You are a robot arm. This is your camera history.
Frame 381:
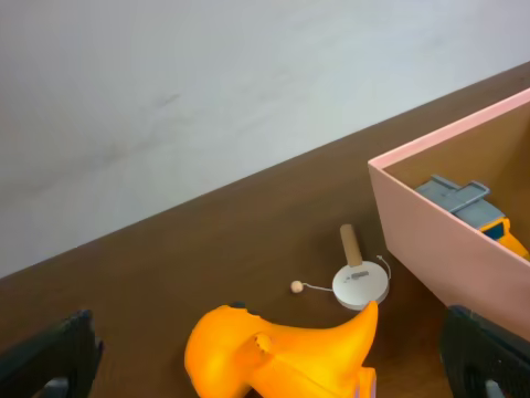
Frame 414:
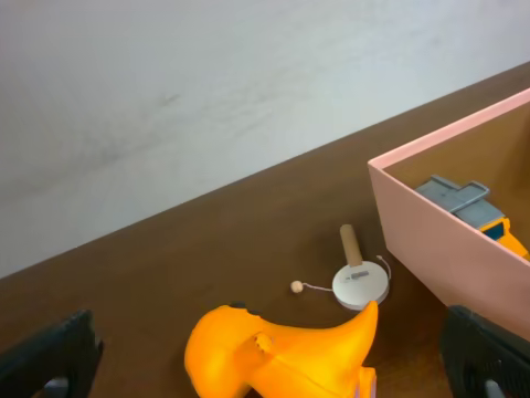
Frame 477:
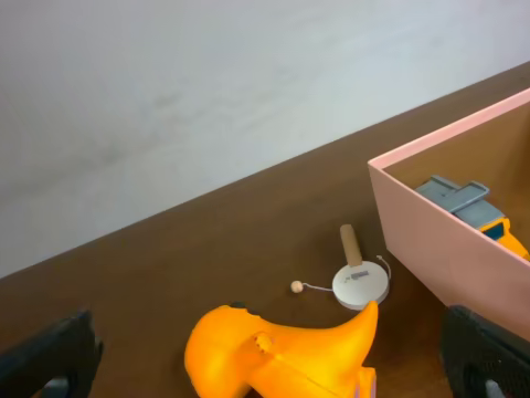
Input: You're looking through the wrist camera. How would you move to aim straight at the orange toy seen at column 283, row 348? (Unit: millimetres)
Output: right: 7 mm, then down: 112 mm
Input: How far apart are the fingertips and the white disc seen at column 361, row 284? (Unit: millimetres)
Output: 244 mm
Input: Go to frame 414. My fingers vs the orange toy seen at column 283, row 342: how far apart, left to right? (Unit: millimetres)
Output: right: 7 mm
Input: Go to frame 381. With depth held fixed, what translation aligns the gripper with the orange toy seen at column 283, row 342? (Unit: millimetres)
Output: right: 7 mm, then down: 112 mm
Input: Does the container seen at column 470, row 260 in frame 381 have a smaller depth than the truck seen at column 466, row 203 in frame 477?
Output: yep
